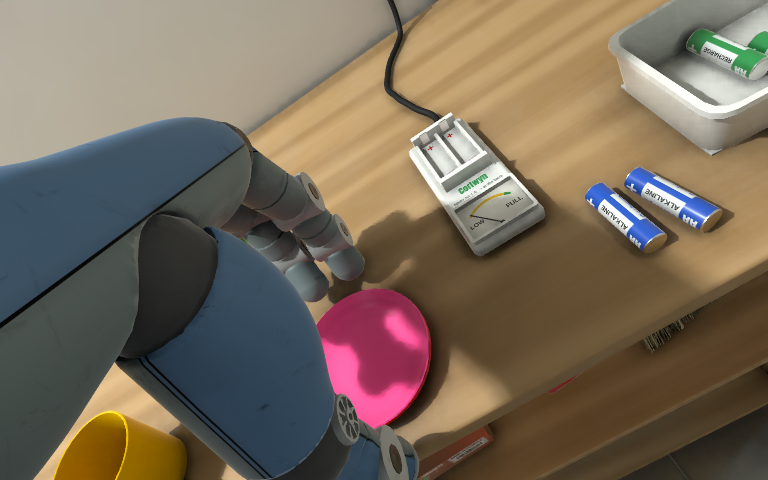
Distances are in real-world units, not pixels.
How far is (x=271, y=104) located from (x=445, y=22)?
0.219 metres

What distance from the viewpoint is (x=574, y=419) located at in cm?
51.1

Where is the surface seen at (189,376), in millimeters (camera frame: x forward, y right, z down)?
(109, -49, 34)

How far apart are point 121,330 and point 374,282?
0.753 feet

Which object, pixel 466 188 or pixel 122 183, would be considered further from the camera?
pixel 466 188

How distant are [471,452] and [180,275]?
1.714 feet

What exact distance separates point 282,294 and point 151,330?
35 millimetres

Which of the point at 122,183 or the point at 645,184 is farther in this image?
the point at 645,184

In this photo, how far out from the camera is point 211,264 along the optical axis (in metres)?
0.112

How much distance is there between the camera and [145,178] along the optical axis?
0.113 metres

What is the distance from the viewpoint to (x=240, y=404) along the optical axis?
116 mm

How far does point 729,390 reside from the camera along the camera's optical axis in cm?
73.8

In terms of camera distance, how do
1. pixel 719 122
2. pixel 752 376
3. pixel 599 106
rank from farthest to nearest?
1. pixel 752 376
2. pixel 599 106
3. pixel 719 122

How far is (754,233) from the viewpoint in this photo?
22.1cm

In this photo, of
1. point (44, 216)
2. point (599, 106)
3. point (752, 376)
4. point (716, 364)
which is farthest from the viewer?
point (752, 376)

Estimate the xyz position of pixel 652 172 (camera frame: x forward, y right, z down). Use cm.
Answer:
(26.3, 16.4, -4.1)

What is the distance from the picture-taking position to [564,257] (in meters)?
0.260

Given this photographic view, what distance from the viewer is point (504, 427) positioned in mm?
541

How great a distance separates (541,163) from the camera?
304 millimetres

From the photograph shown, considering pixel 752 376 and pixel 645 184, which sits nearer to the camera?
pixel 645 184

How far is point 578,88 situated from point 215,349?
32.0 centimetres

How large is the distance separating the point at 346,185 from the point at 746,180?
0.277m

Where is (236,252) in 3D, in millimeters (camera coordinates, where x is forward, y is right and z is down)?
(118, -40, 3)
